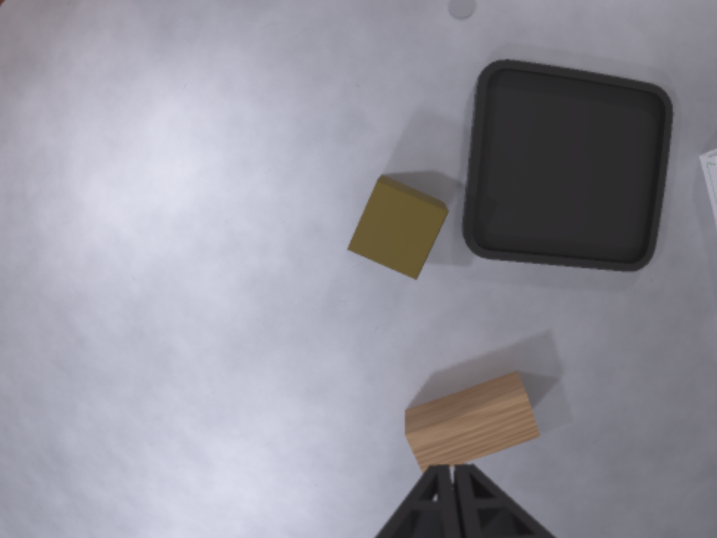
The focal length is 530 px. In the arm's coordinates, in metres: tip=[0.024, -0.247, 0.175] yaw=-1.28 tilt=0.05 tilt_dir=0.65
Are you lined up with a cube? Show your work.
Cube: pixel (398, 227)
Spot straight below the gripper: (422, 231)
Gap right in the picture ≈ -0.016 m
Gap up in the picture ≈ 0.003 m
Picture right, in the arm's axes = (cos(yaw), sin(yaw)) = (cos(-1.28), sin(-1.28)) = (0.287, -0.958)
Picture up, in the arm's axes = (-sin(yaw), cos(yaw)) = (0.958, 0.287)
Move = gap right × picture right + gap up × picture up = -0.016 × (0.287, -0.958) + 0.003 × (0.958, 0.287) = (-0.002, 0.016) m
Goal = tip + move = (0.024, -0.247) + (-0.002, 0.016) = (0.022, -0.231) m
Distance to move = √((-0.002)² + 0.016²) = 0.016 m
Lined up (within 0.02 m)? 0.016 < 0.02, so yes
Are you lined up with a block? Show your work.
Block: pixel (471, 423)
Spot straight below the gripper: (422, 231)
Gap right in the picture ≈ 0.042 m
Gap up in the picture ≈ -0.153 m
Picture right, in the arm's axes = (cos(yaw), sin(yaw)) = (cos(-1.28), sin(-1.28)) = (0.287, -0.958)
Picture up, in the arm's axes = (-sin(yaw), cos(yaw)) = (0.958, 0.287)
Move = gap right × picture right + gap up × picture up = 0.042 × (0.287, -0.958) + (-0.153) × (0.958, 0.287) = (-0.135, -0.084) m
Goal = tip + move = (0.024, -0.247) + (-0.135, -0.084) = (-0.111, -0.331) m
Distance to move = √((-0.135)² + (-0.084)²) = 0.159 m
Lined up (within 0.02 m)? 0.159 ≥ 0.02, so no
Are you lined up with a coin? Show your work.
Coin: pixel (461, 5)
Spot straight below the gripper: (422, 231)
Gap right in the picture ≈ 0.031 m
Gap up in the picture ≈ 0.167 m
Picture right, in the arm's axes = (cos(yaw), sin(yaw)) = (cos(-1.28), sin(-1.28)) = (0.287, -0.958)
Picture up, in the arm's axes = (-sin(yaw), cos(yaw)) = (0.958, 0.287)
Move = gap right × picture right + gap up × picture up = 0.031 × (0.287, -0.958) + 0.167 × (0.958, 0.287) = (0.169, 0.018) m
Goal = tip + move = (0.024, -0.247) + (0.169, 0.018) = (0.193, -0.229) m
Distance to move = √(0.169² + 0.018²) = 0.170 m
Lined up (within 0.02 m)? 0.170 ≥ 0.02, so no
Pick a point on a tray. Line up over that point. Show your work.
Tray: pixel (566, 167)
Spot straight below the gripper: (422, 231)
Gap right in the picture ≈ 0.113 m
Gap up in the picture ≈ 0.043 m
Picture right, in the arm's axes = (cos(yaw), sin(yaw)) = (cos(-1.28), sin(-1.28)) = (0.287, -0.958)
Picture up, in the arm's axes = (-sin(yaw), cos(yaw)) = (0.958, 0.287)
Move = gap right × picture right + gap up × picture up = 0.113 × (0.287, -0.958) + 0.043 × (0.958, 0.287) = (0.074, -0.096) m
Goal = tip + move = (0.024, -0.247) + (0.074, -0.096) = (0.098, -0.343) m
Distance to move = √(0.074² + (-0.096)²) = 0.121 m
Lined up before moving (within 0.02 m)? 0.121 ≥ 0.02, so no
